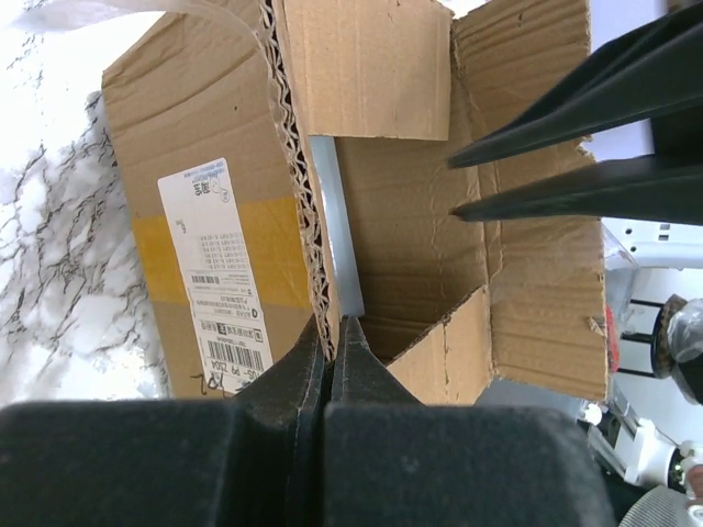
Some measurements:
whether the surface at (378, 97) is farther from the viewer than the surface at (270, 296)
yes
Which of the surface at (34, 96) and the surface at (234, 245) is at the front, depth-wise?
the surface at (234, 245)
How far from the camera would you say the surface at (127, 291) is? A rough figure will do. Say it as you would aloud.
thirty-one centimetres
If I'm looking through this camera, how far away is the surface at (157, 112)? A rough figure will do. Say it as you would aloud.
twenty centimetres
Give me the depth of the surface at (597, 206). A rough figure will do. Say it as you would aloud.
thirteen centimetres
